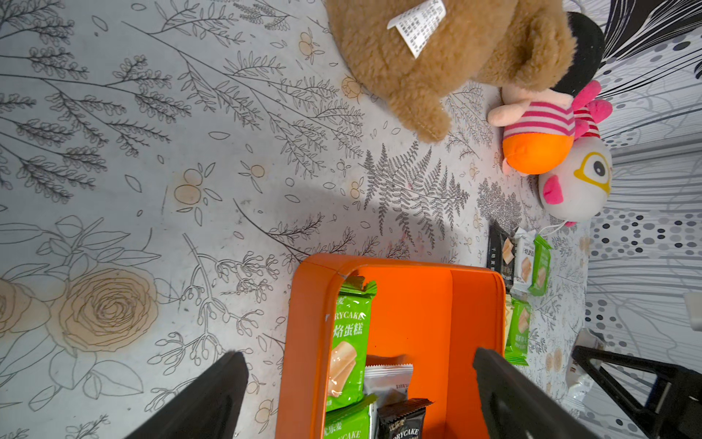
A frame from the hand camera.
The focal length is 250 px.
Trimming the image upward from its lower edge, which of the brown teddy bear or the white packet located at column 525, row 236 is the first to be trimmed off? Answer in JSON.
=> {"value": "the white packet"}
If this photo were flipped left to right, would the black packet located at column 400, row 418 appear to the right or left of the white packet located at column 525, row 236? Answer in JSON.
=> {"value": "right"}
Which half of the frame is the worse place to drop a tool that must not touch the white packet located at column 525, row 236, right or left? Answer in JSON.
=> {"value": "right"}
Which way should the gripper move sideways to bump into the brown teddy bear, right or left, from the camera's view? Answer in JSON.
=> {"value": "right"}
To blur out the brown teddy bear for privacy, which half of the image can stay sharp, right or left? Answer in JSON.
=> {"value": "left"}
